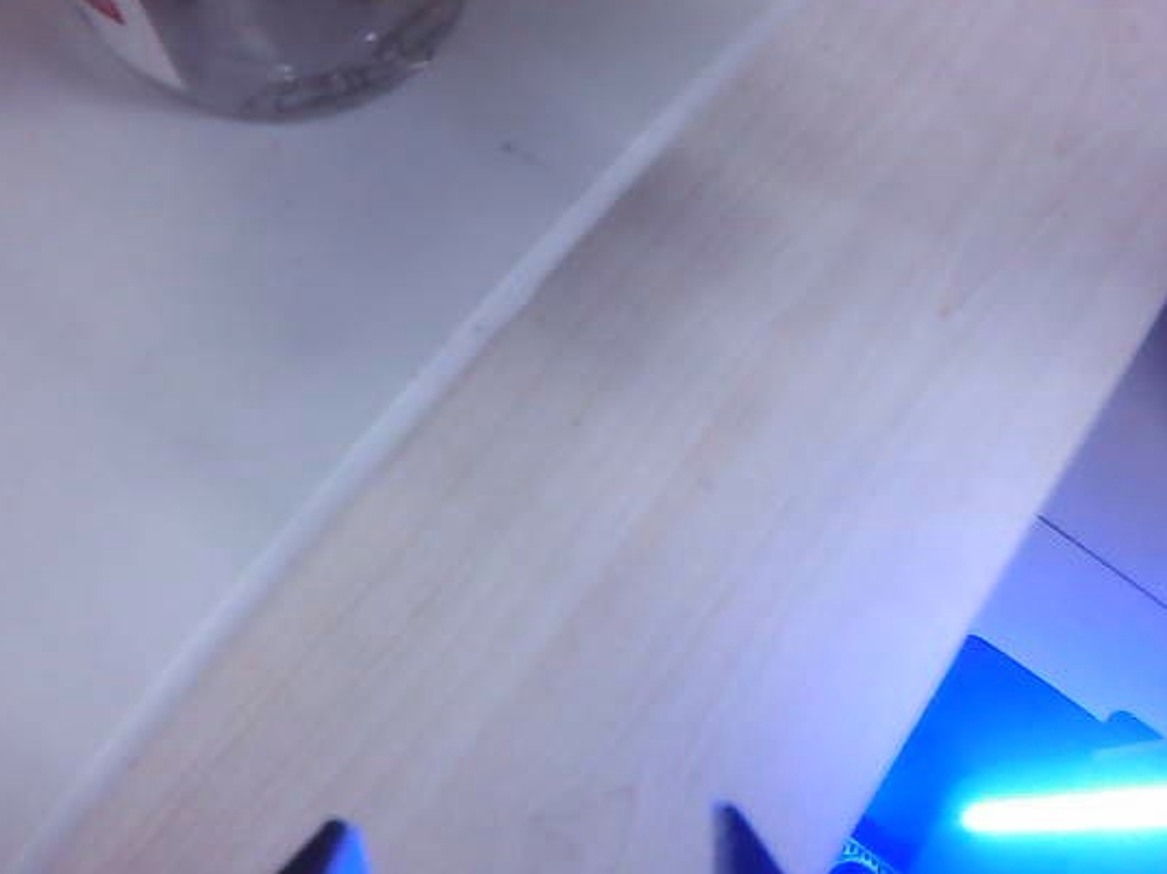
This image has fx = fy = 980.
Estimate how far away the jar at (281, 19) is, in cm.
22.8
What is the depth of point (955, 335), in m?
0.315
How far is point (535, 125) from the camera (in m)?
0.249
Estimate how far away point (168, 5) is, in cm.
22.2
